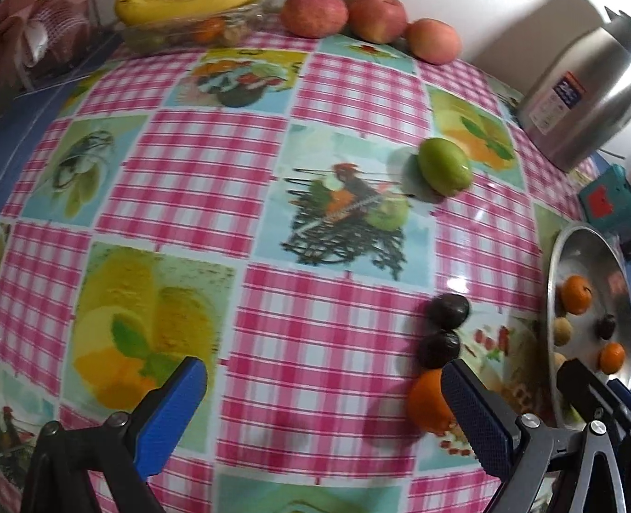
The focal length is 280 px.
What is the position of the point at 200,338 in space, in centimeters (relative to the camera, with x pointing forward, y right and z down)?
(14.9, -6.7, 4.6)

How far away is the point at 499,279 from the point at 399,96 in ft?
0.63

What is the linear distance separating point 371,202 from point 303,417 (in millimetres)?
147

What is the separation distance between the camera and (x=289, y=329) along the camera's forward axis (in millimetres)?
158

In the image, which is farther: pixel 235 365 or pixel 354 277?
pixel 354 277

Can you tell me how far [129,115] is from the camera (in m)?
0.20

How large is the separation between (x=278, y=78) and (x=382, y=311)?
0.737 ft

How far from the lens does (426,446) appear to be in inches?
5.53

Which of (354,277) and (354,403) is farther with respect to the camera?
(354,277)

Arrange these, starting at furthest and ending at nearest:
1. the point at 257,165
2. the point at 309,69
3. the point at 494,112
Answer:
the point at 494,112, the point at 309,69, the point at 257,165

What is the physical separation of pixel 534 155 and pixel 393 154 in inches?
8.54

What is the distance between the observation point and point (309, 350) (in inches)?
6.10

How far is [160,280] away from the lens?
0.514 feet

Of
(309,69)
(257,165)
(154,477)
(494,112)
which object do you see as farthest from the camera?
(494,112)

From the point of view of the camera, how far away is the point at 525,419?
5.7 cm

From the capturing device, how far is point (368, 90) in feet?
0.77

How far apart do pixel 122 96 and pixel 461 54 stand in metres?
0.45

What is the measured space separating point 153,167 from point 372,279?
18.1 cm

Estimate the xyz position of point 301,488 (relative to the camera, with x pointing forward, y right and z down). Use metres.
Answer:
(0.123, -0.009, 0.135)

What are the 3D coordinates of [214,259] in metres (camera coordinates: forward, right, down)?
(0.166, -0.062, 0.001)

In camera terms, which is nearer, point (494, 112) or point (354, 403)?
point (354, 403)

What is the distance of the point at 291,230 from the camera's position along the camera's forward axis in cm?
17.9

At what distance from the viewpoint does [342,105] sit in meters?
0.22
